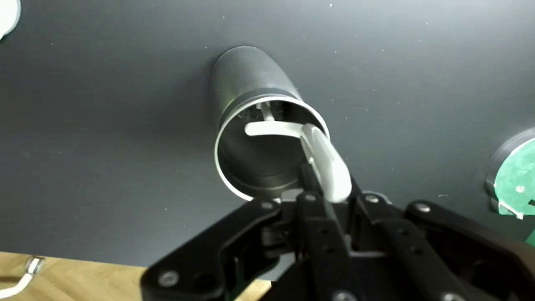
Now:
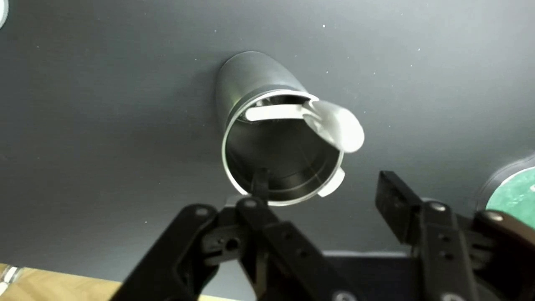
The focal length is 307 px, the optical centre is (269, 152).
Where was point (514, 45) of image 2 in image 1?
[523, 13]
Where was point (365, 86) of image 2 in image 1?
[373, 64]
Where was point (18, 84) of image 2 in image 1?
[35, 82]
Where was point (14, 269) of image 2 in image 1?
[37, 260]
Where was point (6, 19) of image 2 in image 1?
[19, 18]
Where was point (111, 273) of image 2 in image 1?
[132, 258]
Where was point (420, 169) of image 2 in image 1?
[430, 143]
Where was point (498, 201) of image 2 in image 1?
[507, 171]
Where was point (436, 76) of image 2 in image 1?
[444, 50]
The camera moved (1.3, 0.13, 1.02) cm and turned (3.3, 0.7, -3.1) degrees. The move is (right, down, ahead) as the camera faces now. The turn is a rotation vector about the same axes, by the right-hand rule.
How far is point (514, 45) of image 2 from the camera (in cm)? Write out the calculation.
Match in image 1: (523, 13)
Lens distortion: small
Corrected for the turn = (523, 13) rotated by (-3.3, -0.7, 3.1) degrees = (518, 48)
Parallax in x = 518 − 514 = 4 px, too small to triangulate
Depth ≈ 45.1 cm
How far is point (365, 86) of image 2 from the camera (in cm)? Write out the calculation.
Match in image 1: (373, 64)
Lens distortion: small
Corrected for the turn = (373, 64) rotated by (-3.3, -0.7, 3.1) degrees = (371, 89)
Parallax in x = 371 − 365 = 6 px, too small to triangulate
Depth ≈ 44.2 cm
